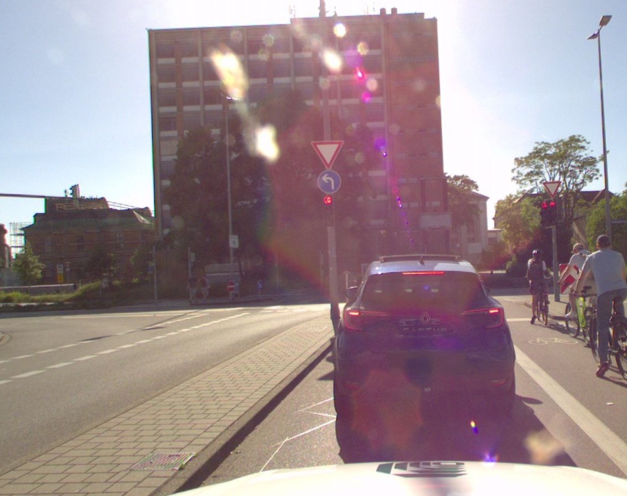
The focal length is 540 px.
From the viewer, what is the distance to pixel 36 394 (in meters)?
7.71

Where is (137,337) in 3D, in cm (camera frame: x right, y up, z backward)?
(-415, -218, -1424)

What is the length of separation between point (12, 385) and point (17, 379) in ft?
1.99

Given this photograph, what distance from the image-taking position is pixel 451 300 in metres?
4.91

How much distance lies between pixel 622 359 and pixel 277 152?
4745 centimetres

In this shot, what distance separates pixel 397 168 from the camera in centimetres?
7910

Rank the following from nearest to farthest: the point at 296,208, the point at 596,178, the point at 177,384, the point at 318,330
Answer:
the point at 177,384, the point at 318,330, the point at 296,208, the point at 596,178

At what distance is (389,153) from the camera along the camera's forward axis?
260 feet

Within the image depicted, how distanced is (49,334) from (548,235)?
31045 millimetres

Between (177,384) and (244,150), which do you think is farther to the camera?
(244,150)

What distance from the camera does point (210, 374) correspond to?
23.9 feet

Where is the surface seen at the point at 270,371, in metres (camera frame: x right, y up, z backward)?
(-0.50, -1.59, -7.24)

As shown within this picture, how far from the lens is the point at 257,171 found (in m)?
51.5

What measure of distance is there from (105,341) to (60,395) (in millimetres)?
6427

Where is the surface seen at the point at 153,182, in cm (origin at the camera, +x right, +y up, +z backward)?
(-2257, 948, -8531)

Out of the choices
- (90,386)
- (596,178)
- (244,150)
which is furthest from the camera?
(596,178)

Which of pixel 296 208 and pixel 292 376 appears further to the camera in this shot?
pixel 296 208

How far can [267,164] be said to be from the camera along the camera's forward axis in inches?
2034

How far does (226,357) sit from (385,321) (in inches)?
168

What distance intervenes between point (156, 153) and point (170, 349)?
78.3 meters

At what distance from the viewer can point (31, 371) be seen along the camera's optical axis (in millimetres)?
9652

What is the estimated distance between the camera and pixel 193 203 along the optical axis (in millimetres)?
53730

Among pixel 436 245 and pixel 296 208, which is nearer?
pixel 296 208
